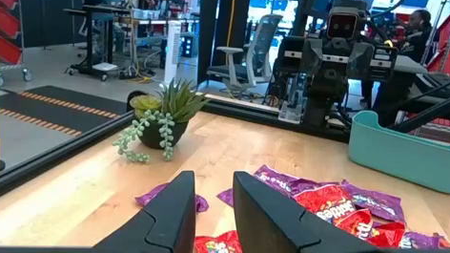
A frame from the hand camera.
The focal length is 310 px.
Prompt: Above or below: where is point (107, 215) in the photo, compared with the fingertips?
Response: Below.

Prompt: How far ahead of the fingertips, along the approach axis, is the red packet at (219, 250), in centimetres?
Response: 15

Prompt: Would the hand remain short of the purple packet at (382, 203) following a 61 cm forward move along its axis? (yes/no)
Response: No.

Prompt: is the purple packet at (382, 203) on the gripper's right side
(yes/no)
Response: Yes.

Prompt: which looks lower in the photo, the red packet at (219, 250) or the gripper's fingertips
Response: The red packet at (219, 250).

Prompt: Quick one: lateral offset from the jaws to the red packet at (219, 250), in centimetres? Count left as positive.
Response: -2

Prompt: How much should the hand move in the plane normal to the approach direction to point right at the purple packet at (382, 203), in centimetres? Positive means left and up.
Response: -25, -18

